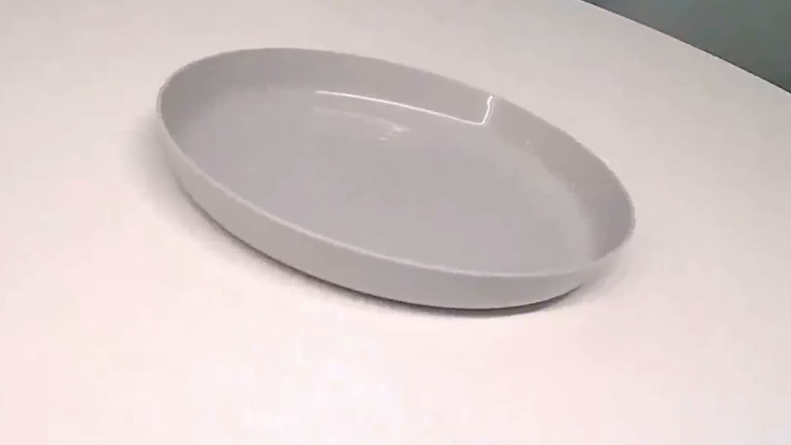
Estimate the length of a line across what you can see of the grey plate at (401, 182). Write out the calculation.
Actual span ≈ 17.9 cm
Edges: (161, 126), (628, 236)
Span in pixels = √((628 - 161)² + (236 - 126)²) = 480 px
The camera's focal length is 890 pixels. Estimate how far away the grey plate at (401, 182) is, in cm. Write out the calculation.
Depth = focal length × actual span / span in pixels = 890 × 17.9 / 480 = 33.2 cm
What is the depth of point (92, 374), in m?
0.221
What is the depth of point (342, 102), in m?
0.401
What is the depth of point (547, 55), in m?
0.581
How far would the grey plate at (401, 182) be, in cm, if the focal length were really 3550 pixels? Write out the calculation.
Depth = focal length × actual span / span in pixels = 3550 × 17.9 / 480 = 132.4 cm
